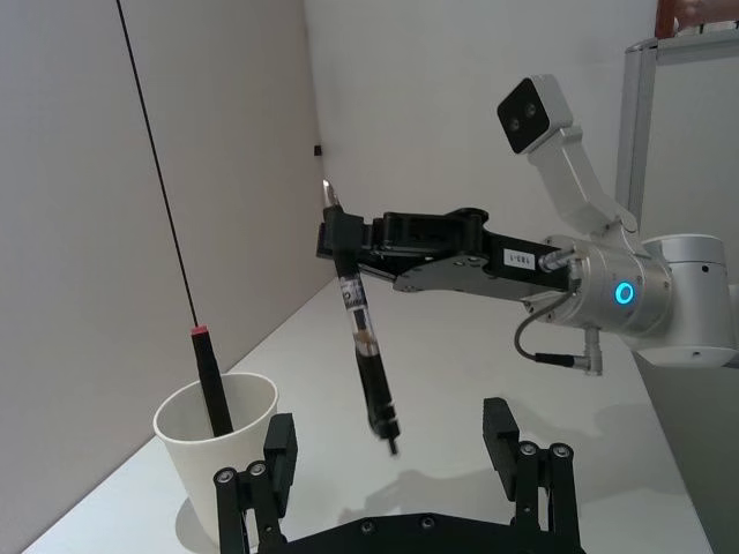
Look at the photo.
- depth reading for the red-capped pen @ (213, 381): 13.7 in
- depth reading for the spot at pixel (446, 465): 16.6 in
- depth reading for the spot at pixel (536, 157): 13.0 in
